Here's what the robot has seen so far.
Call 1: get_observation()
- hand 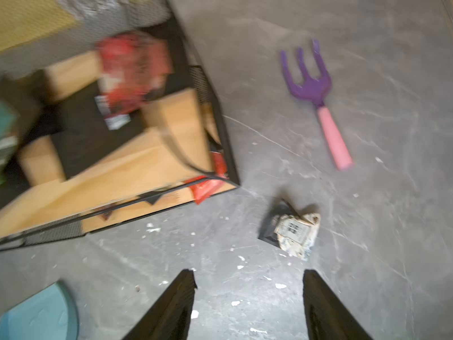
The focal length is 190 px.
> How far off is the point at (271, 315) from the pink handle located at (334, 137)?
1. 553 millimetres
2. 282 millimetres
2
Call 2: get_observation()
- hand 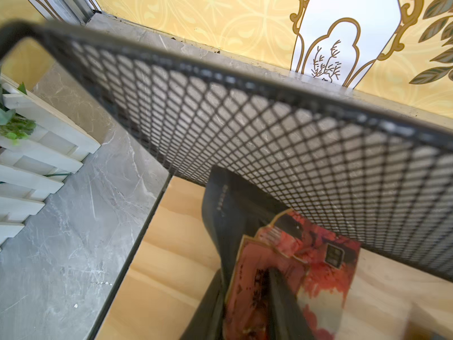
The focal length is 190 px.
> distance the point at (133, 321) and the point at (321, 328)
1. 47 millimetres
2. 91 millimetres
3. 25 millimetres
2
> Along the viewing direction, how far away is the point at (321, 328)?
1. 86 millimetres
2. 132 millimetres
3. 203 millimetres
1
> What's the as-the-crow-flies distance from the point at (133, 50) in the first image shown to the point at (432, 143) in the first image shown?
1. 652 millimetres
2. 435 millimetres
2
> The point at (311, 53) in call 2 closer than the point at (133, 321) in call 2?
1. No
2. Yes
1
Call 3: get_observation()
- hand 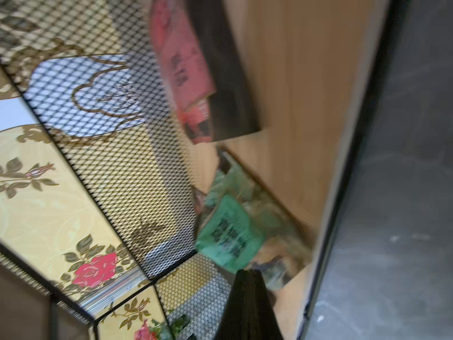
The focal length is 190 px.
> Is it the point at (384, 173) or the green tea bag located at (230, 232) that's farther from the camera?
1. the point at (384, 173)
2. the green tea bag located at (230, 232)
2
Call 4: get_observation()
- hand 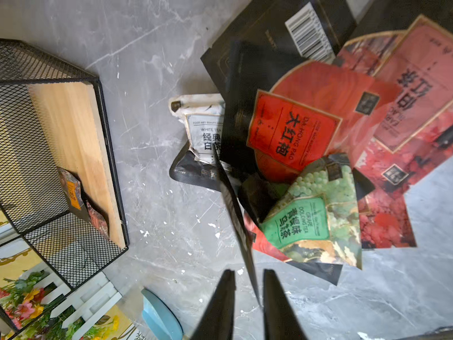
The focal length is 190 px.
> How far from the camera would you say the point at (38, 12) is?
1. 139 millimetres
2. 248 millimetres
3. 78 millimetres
2
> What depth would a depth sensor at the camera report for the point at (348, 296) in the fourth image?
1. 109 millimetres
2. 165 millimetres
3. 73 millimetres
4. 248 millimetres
2
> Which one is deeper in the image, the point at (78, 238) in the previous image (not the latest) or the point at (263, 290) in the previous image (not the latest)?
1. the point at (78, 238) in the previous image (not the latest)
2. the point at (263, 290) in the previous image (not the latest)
1
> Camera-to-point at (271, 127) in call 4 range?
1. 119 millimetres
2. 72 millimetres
1
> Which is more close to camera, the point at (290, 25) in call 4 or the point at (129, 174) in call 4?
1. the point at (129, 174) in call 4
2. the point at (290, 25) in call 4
2
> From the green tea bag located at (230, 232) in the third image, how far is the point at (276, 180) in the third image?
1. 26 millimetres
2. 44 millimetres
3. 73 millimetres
2
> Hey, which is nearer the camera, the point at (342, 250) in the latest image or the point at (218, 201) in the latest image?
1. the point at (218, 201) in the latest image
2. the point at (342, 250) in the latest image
2
